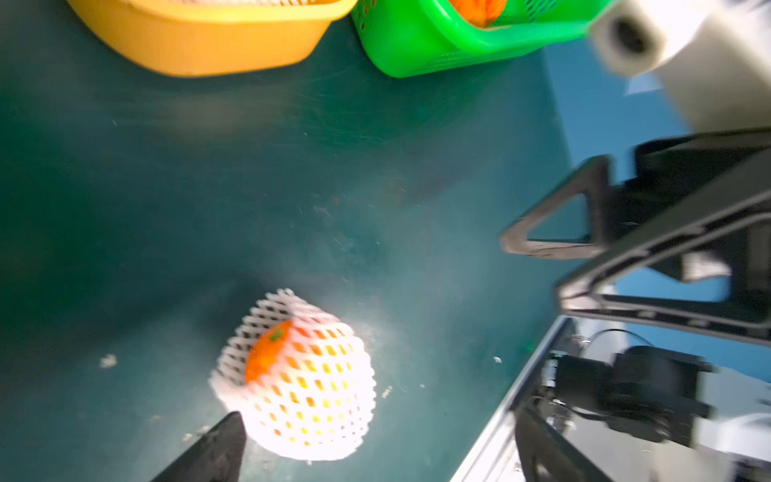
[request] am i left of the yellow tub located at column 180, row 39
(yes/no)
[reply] No
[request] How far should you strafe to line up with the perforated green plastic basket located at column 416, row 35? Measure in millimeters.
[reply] Right: 25 mm
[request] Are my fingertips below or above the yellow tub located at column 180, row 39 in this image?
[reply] Below
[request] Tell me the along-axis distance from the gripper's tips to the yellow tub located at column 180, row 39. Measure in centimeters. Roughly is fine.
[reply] 10 cm
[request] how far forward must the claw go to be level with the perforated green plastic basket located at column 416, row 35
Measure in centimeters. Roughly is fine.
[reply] 18 cm
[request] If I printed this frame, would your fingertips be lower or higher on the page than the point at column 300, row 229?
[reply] Lower
